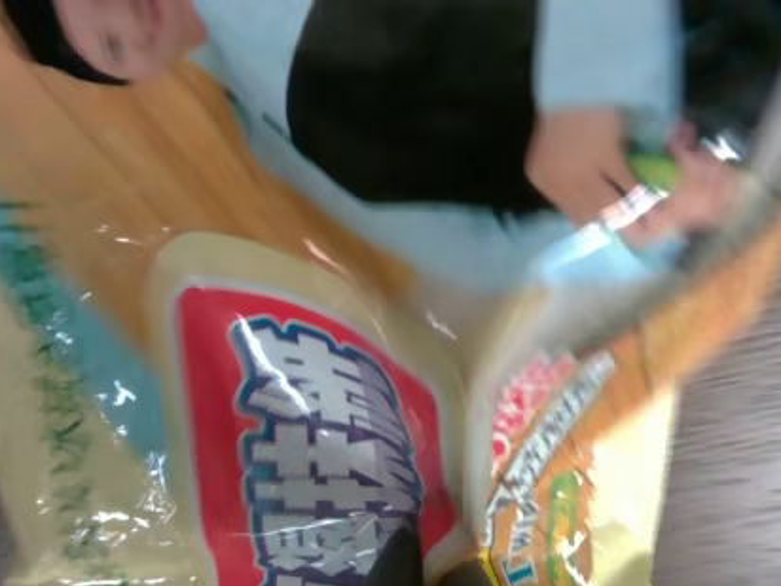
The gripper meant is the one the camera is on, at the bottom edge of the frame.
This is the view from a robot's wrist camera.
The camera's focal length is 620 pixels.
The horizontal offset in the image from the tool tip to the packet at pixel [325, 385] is 1.8 centimetres left.
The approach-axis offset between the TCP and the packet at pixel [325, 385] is 2.7 centimetres.
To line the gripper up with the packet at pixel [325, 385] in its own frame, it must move 1.7 centimetres up.
